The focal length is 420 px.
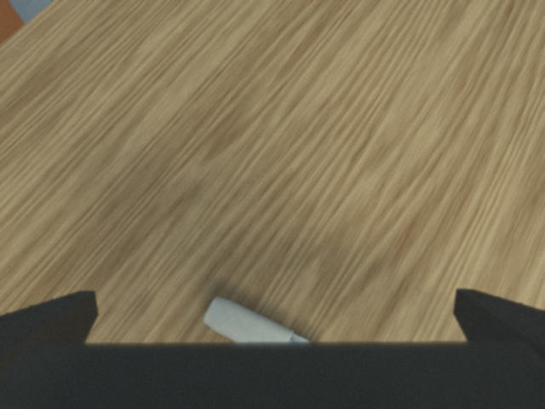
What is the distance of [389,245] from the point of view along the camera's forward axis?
197mm

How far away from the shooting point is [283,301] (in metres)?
0.189

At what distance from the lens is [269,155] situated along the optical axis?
0.225 meters

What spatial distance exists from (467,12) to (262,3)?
128 mm

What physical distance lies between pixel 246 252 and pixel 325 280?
3.9 centimetres

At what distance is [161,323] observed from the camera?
0.621 feet

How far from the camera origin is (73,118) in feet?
0.807

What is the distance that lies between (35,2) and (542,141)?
1.712 meters

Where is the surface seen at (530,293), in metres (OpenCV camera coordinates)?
(0.111, 0.038, 0.183)

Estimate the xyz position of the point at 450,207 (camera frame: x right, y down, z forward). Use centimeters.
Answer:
(8.6, 0.1, 20.4)

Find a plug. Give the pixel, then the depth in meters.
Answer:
(245,324), 0.175 meters

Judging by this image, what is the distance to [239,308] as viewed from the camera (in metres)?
0.179

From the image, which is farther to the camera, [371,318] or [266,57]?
[266,57]

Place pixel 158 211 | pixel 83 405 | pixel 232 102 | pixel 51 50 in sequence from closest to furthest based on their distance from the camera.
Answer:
pixel 83 405 < pixel 158 211 < pixel 232 102 < pixel 51 50

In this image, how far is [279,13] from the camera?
27.3 centimetres

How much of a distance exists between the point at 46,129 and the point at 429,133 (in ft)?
0.702

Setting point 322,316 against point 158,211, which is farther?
point 158,211

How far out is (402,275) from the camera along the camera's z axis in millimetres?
191
